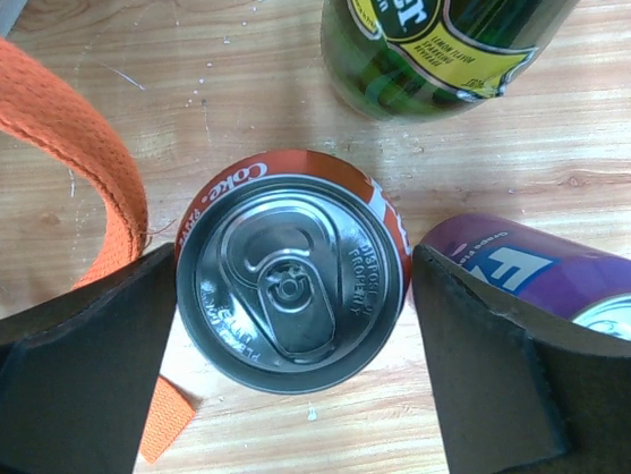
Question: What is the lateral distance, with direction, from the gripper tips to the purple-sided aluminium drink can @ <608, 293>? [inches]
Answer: 3.2 in to the right

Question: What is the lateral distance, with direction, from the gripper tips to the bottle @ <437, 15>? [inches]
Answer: 1.2 in to the right

